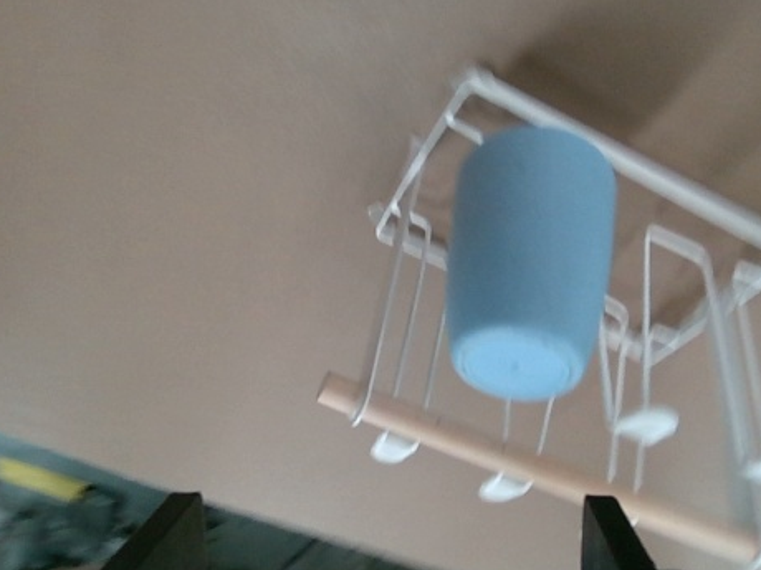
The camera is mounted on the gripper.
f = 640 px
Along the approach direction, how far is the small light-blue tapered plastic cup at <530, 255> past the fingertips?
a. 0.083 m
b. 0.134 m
a
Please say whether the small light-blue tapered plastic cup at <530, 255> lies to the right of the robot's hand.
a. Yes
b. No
a
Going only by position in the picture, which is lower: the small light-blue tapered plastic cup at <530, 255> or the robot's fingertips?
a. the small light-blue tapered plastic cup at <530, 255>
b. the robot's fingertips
b
